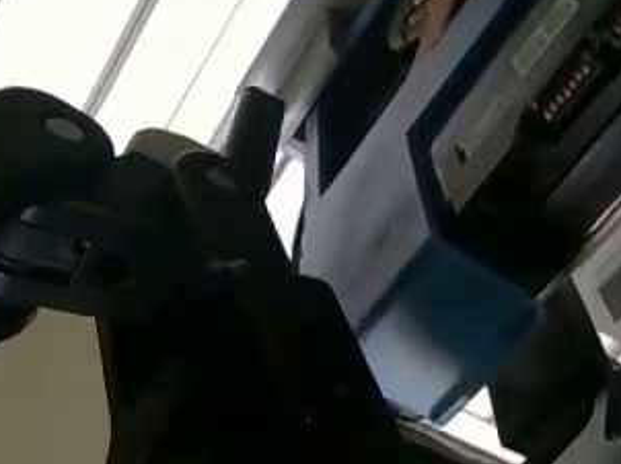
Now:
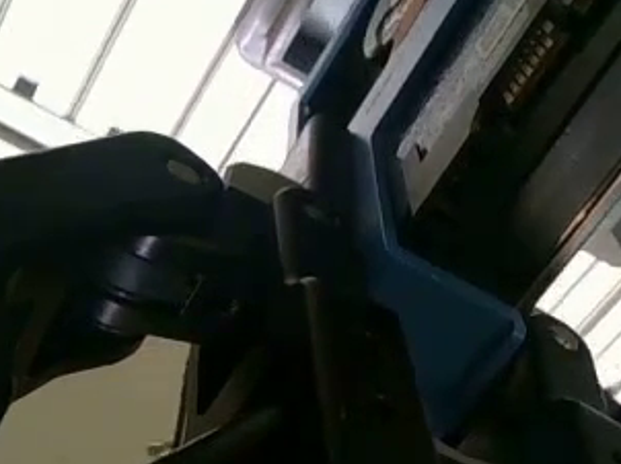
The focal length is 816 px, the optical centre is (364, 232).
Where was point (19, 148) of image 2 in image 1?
out of view
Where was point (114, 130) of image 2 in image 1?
hidden
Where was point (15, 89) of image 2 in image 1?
out of view
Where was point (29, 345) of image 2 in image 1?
on the gripper
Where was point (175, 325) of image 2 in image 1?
on the gripper
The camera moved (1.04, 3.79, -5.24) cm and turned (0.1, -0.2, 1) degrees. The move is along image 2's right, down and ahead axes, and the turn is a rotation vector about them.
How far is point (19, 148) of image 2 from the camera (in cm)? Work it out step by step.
Same point in image 1: out of view, so can't triangulate
Depth: about 34.0 cm
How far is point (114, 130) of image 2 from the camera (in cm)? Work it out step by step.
Same point in image 1: hidden, so can't triangulate
Depth: about 33.7 cm
